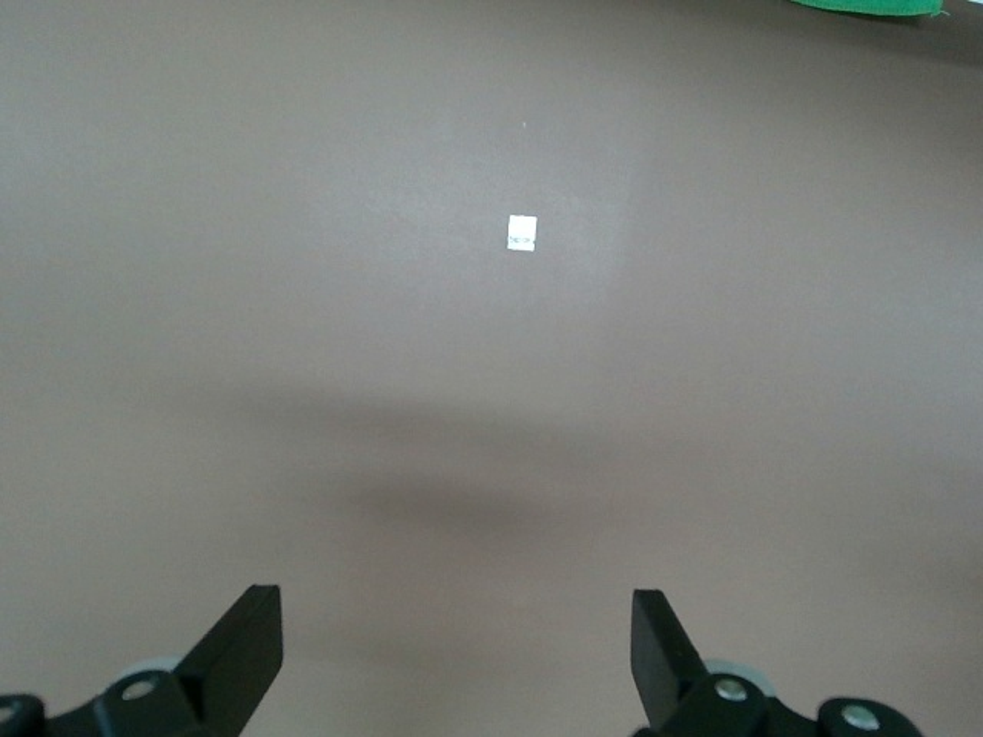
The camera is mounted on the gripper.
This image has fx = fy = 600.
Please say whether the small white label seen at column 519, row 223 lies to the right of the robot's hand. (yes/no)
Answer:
Yes
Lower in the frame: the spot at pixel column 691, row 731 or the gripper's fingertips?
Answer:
The spot at pixel column 691, row 731.
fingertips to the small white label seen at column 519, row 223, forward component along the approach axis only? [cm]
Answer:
Roughly 38.6 cm.
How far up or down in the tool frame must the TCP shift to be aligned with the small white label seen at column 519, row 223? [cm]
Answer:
Up: 16.5 cm.
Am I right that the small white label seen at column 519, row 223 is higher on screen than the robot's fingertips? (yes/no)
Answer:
Yes.
